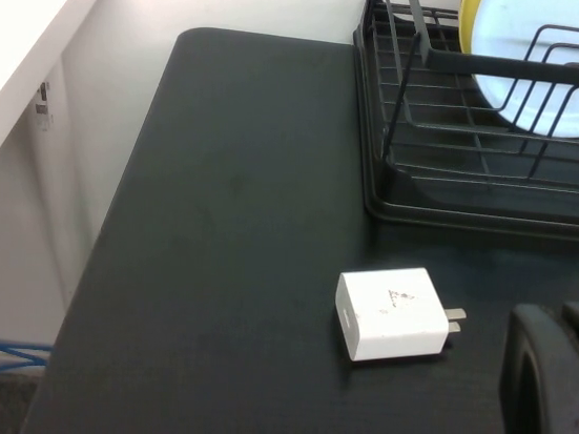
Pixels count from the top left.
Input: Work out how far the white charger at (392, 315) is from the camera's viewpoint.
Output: 35.7 centimetres
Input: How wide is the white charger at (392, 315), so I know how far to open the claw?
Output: 5.1 centimetres
